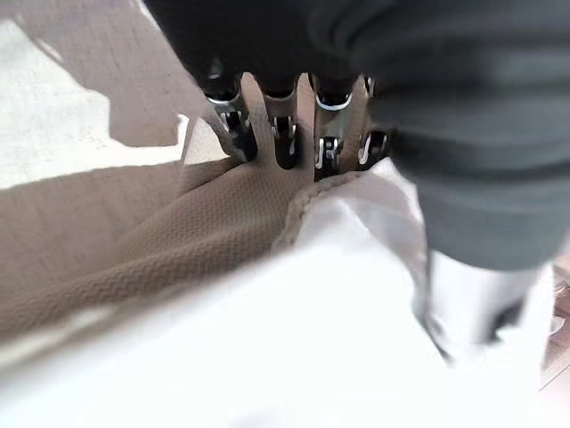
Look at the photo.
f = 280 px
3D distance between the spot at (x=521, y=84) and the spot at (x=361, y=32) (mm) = 40
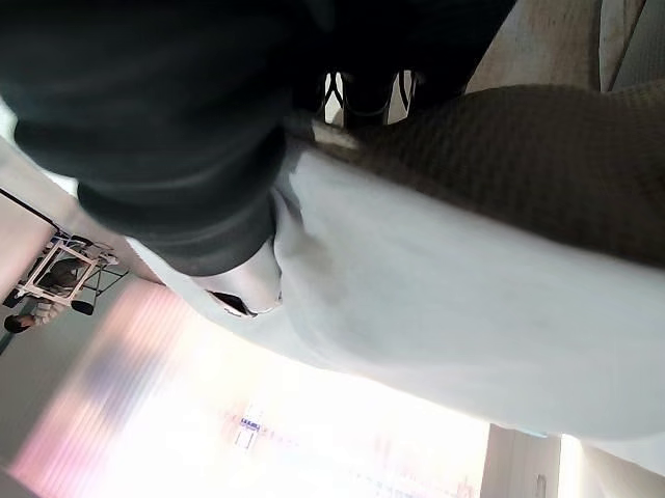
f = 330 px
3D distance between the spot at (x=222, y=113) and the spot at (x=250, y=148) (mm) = 14
